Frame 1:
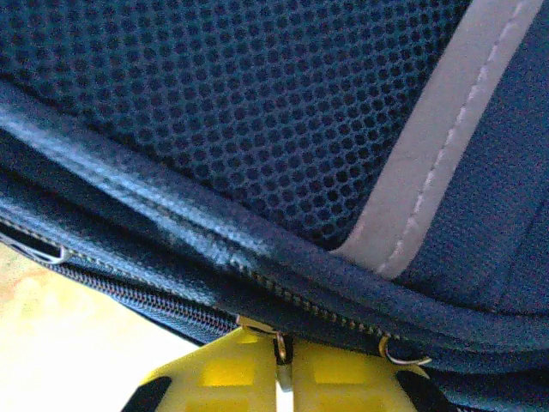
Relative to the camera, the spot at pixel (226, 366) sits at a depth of 0.071 m.
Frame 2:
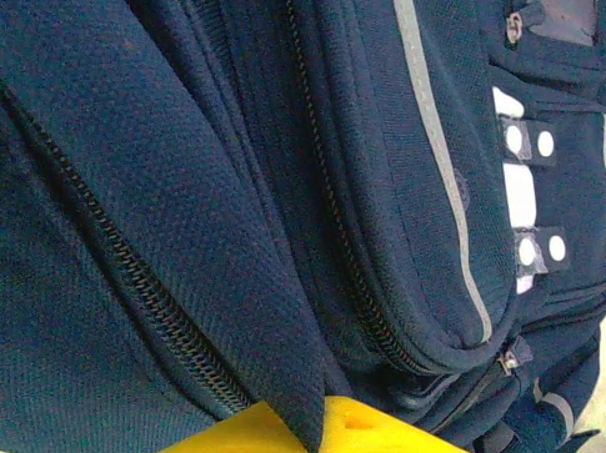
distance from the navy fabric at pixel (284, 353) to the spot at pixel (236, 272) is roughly 0.015 m
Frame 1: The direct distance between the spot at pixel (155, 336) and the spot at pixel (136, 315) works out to 0.011 m.
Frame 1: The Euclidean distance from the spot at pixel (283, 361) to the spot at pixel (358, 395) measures 0.020 m.
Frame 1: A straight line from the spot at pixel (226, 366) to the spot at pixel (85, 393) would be 0.099 m long.
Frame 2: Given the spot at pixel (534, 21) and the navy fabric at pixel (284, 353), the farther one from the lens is the spot at pixel (534, 21).
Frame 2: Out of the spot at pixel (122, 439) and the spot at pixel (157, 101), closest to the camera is the spot at pixel (157, 101).
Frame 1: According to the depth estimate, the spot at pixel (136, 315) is 0.135 m from the camera.
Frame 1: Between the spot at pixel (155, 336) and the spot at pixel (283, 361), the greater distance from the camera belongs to the spot at pixel (155, 336).
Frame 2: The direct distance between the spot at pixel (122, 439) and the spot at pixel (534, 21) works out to 0.289 m.
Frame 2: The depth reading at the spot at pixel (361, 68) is 0.125 m.
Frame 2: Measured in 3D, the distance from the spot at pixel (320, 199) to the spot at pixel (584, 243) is 0.241 m.
